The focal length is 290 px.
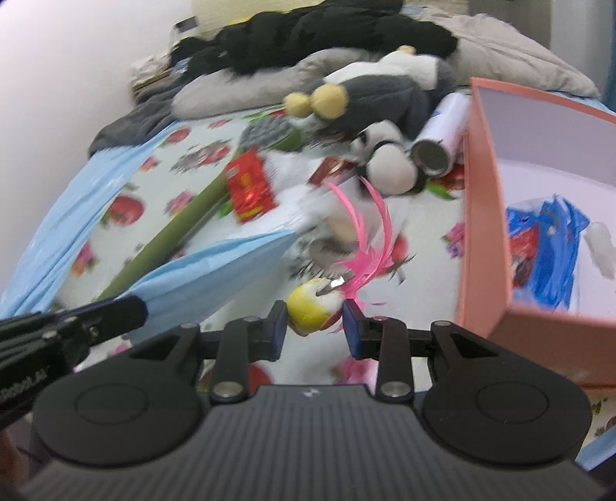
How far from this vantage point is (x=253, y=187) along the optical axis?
0.359 metres

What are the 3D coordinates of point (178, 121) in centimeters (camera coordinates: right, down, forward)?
(-36.9, -31.9, 67.6)

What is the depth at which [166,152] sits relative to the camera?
53.2 centimetres

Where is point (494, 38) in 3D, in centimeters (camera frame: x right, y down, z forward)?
(63.4, -69.9, 66.2)

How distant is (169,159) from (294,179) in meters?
0.318

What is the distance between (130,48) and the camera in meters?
1.271

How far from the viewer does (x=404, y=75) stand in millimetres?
390

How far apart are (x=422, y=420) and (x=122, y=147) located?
91.7cm

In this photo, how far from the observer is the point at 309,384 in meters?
0.206

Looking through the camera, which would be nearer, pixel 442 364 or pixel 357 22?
pixel 442 364

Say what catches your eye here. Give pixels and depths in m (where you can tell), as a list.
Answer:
- orange box (483, 239)
- blue plastic bag (547, 247): 0.194 m

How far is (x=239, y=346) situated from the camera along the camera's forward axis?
77 millimetres

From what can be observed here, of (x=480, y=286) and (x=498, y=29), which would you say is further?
(x=498, y=29)

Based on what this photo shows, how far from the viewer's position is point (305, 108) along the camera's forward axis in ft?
1.395

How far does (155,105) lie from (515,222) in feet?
3.219

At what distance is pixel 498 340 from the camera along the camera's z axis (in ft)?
0.369

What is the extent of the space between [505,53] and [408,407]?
92.8cm

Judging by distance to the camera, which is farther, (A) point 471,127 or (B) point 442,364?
(A) point 471,127
